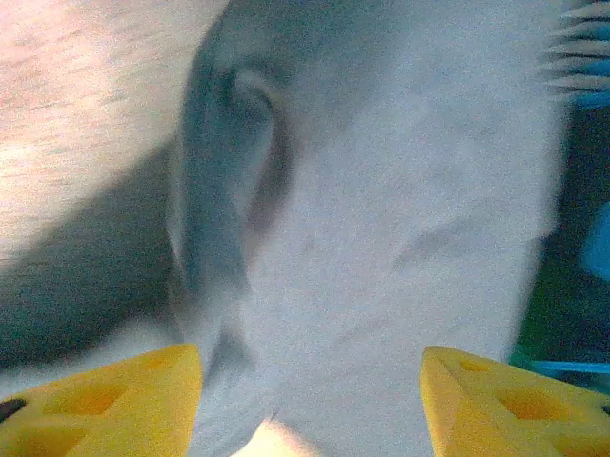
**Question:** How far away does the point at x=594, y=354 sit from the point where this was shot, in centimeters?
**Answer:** 60.6 centimeters.

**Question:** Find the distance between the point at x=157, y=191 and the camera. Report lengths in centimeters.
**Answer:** 20.5 centimeters.

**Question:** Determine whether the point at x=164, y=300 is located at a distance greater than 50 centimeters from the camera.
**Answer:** Nope.

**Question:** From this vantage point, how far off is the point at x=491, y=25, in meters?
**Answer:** 0.307 meters.

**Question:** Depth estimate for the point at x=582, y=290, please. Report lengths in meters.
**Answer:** 0.562 meters.

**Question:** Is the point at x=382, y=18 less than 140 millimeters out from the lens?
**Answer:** Nope.

